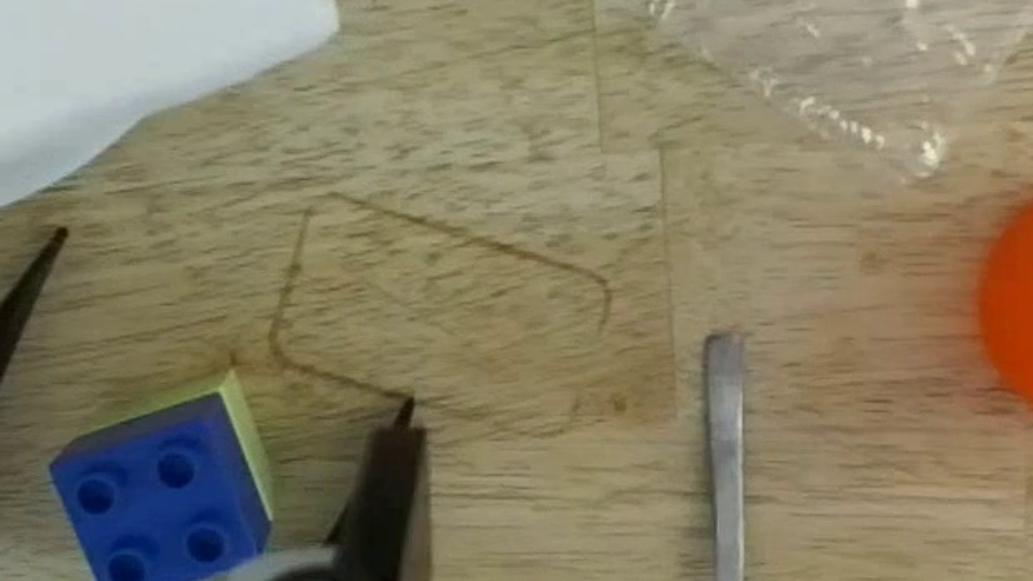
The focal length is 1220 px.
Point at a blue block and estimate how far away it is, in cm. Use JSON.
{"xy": [154, 476], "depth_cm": 23.1}
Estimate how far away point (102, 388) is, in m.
0.27
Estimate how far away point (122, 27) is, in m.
0.16
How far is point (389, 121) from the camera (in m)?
0.27
